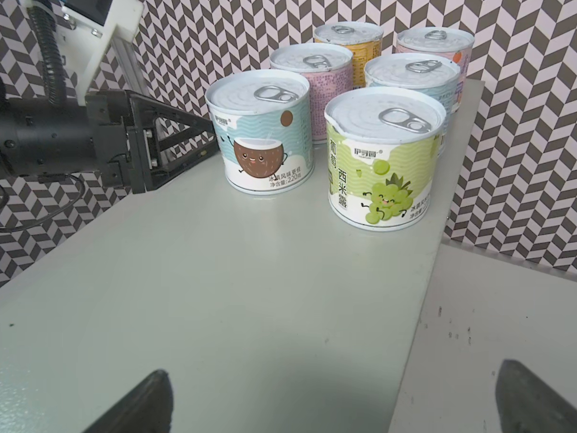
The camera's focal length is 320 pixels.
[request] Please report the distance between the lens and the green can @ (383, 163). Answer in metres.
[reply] It's about 0.177 metres away.
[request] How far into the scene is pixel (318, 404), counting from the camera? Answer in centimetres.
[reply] I'd estimate 13.8 centimetres.
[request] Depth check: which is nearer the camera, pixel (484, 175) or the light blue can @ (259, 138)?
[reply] The light blue can @ (259, 138) is closer to the camera.
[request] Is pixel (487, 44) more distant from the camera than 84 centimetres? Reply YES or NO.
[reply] NO
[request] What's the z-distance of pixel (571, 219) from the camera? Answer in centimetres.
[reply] Maybe 50.2 centimetres.
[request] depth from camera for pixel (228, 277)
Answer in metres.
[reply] Close to 0.190 metres.
